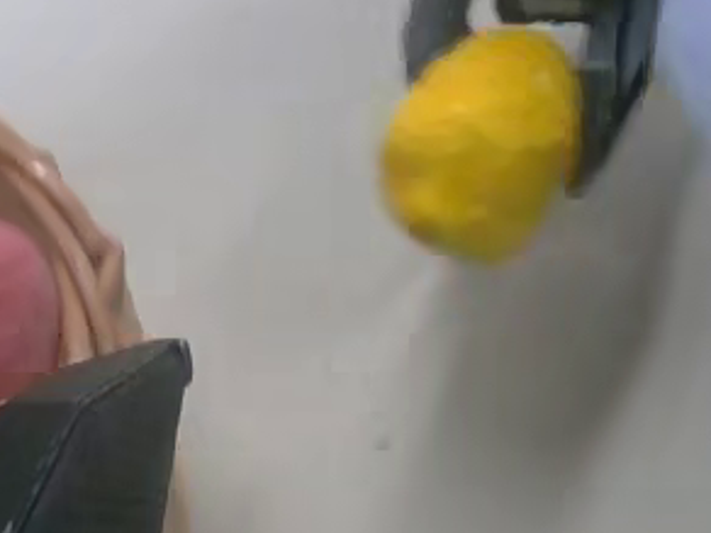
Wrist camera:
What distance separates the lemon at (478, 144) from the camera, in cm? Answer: 21.0 cm.
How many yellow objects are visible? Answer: There is one yellow object.
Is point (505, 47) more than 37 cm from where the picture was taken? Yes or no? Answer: No.
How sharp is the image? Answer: Blurry and low quality
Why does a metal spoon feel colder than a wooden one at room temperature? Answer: Metal conducts heat away from your hand faster than wood does.
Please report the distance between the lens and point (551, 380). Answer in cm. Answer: 28.2 cm.
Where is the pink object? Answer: The pink object is in the tan basket-like container at the left.
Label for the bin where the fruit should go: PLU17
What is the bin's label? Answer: PLU17
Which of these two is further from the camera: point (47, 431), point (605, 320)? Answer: Point (605, 320).
